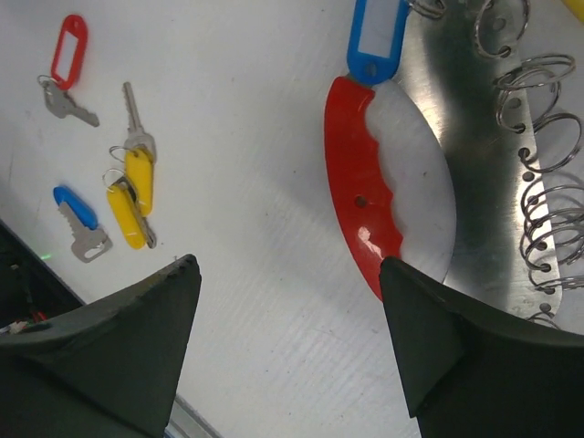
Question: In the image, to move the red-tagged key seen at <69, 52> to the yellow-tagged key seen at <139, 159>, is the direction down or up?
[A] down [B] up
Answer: A

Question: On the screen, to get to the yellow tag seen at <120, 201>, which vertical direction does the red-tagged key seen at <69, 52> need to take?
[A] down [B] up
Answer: A

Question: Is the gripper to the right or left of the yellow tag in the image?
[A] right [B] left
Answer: A

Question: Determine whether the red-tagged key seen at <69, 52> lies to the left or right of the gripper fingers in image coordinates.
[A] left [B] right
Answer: A

